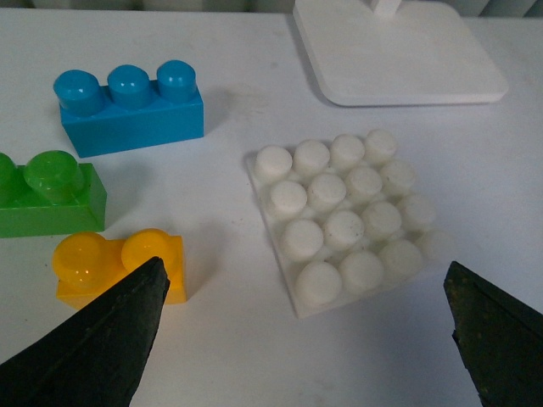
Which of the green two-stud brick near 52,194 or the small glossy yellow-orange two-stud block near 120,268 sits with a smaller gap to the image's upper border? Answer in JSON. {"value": "the green two-stud brick"}
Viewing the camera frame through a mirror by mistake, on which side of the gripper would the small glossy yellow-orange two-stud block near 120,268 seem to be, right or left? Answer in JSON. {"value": "right"}
